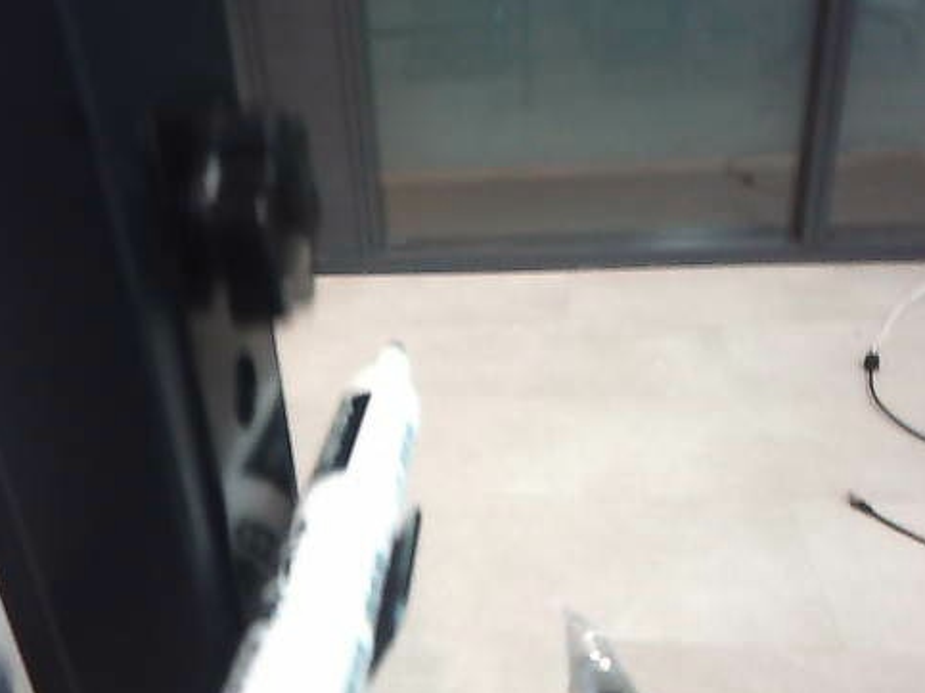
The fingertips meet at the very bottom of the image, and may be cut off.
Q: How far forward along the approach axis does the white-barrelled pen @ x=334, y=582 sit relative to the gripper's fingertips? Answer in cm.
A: 1.1
